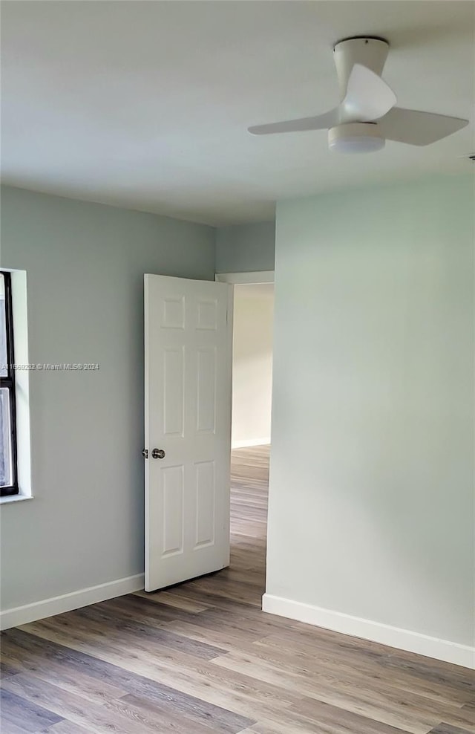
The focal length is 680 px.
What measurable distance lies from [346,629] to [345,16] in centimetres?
326

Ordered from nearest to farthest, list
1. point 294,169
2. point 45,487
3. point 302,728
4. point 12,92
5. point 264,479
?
point 12,92
point 302,728
point 294,169
point 45,487
point 264,479

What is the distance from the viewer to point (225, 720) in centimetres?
299

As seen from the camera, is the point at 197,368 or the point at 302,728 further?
the point at 197,368

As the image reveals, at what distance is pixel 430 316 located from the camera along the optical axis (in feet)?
12.0

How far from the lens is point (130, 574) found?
15.2 ft

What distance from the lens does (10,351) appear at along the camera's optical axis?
13.3ft

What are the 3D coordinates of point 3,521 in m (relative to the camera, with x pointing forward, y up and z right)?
(3.90, -0.88, -1.33)

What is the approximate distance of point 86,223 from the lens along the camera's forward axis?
14.0 ft

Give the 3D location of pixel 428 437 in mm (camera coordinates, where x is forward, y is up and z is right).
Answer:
(3658, -379, 1021)

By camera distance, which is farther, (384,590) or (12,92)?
(384,590)

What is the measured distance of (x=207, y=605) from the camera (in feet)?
14.4

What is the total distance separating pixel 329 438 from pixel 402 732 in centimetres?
161

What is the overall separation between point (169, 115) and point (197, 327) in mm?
2271

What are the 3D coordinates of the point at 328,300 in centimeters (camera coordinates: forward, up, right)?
(404, 39, 54)

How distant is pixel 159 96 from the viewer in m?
2.48

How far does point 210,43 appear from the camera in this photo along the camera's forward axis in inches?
80.3

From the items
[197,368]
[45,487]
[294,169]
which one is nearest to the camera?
[294,169]

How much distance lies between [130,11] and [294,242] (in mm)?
2423

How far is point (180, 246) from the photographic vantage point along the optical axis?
4922 millimetres

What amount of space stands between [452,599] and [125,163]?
9.18 ft

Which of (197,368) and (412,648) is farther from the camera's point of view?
(197,368)

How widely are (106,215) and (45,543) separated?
2075 millimetres
